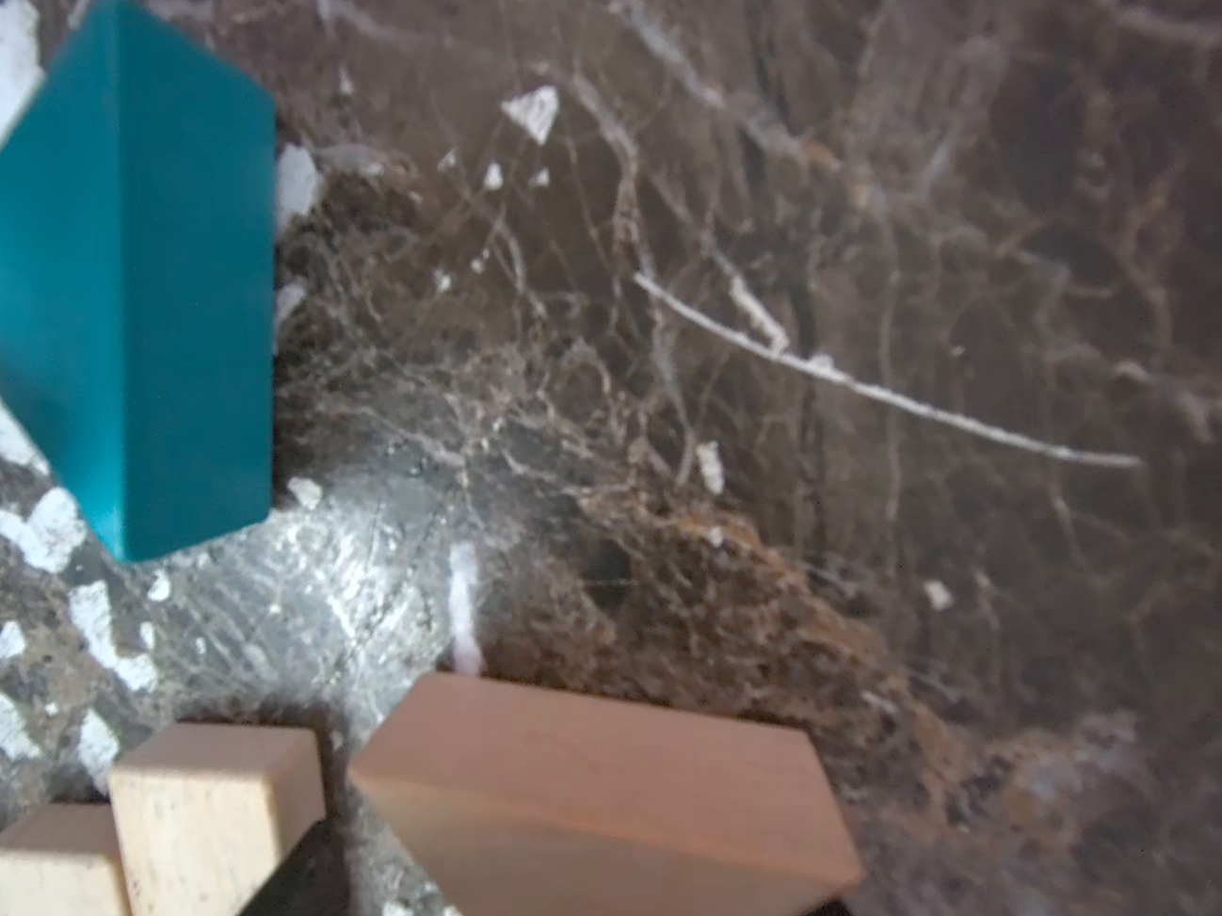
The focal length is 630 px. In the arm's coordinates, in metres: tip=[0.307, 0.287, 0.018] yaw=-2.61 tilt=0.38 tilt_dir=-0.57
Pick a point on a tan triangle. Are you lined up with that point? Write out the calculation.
Tan triangle: at (598, 790)
Where the gripper would land: (540, 859)
Offset right in the picture ≈ 0.009 m
Offset up in the picture ≈ 0.021 m
Picture right, in the arm's axes = (cos(yaw), sin(yaw)) = (cos(-2.61), sin(-2.61)) = (-0.862, -0.507)
Picture up, in the arm's axes = (-sin(yaw), cos(yaw)) = (0.507, -0.862)
Move = offset right · picture right + offset up · picture up = 0.009 · (-0.862, -0.507) + 0.021 · (0.507, -0.862) = (0.003, -0.023) m
New position = tip + move = (0.307, 0.287) + (0.003, -0.023) = (0.310, 0.264) m
Distance to move = √(0.003² + (-0.023)²) = 0.023 m
Lined up (within 0.02 m)? 0.023 ≥ 0.02, so no
